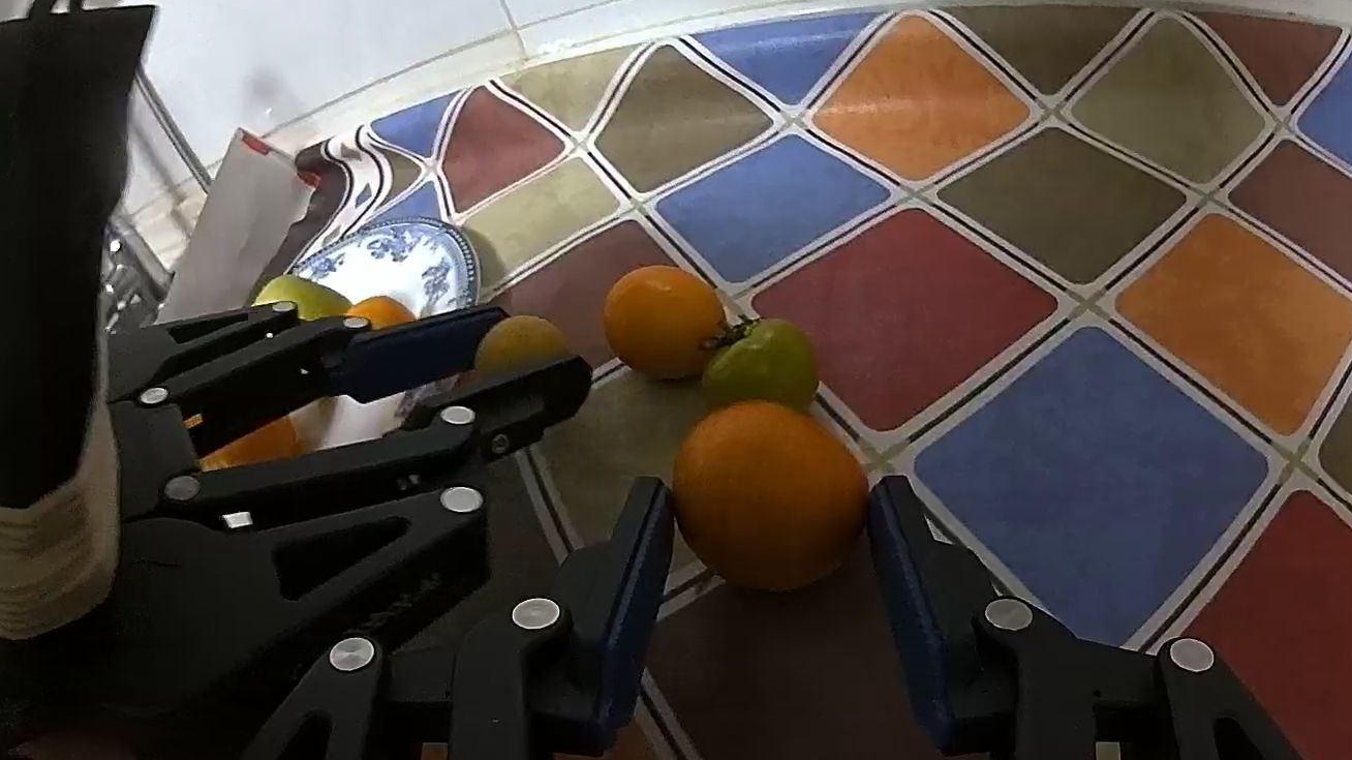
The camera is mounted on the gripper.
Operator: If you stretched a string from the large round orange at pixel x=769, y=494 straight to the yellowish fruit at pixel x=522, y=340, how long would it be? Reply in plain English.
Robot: 8.7 centimetres or so.
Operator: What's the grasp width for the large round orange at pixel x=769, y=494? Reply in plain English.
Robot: Something like 4.0 centimetres.
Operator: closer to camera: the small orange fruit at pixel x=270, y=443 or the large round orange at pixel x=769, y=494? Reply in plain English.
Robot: Should be the large round orange.
